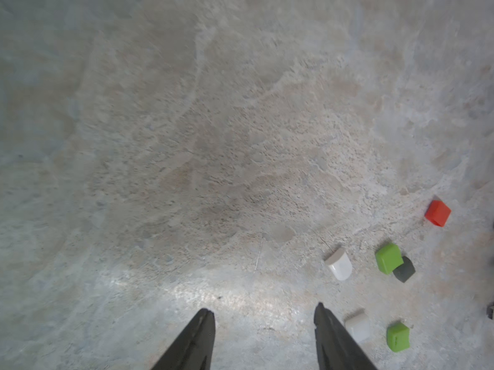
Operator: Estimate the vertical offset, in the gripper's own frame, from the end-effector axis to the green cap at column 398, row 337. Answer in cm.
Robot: In the end effector's frame, the vertical correction needed to align with the green cap at column 398, row 337 is 9.2 cm down.
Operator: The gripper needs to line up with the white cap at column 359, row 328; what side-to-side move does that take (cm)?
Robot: Roughly 7.6 cm to the right for the white cap at column 359, row 328.
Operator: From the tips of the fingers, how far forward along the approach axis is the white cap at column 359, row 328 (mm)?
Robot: 44 mm in the pointing direction.
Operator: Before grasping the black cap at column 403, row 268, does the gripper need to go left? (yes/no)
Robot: no
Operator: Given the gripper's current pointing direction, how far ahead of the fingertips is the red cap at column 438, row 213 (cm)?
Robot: 8.6 cm along the approach axis.
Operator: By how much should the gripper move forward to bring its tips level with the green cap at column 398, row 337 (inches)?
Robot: Estimated 1.8 in.
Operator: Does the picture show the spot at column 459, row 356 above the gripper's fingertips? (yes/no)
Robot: No.
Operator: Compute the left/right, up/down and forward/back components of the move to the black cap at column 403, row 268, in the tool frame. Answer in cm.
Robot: In the end effector's own frame, reaching the black cap at column 403, row 268 takes a move of 11.2 cm to the right, 3.8 cm down and 6.5 cm forward.
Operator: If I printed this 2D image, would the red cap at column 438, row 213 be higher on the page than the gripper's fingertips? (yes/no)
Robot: Yes.
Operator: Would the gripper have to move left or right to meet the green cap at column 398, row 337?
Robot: Easy: right.
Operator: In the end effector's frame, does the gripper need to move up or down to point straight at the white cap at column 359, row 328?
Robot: In the end effector's frame, pointing straight at the white cap at column 359, row 328 requires the gripper to move down.
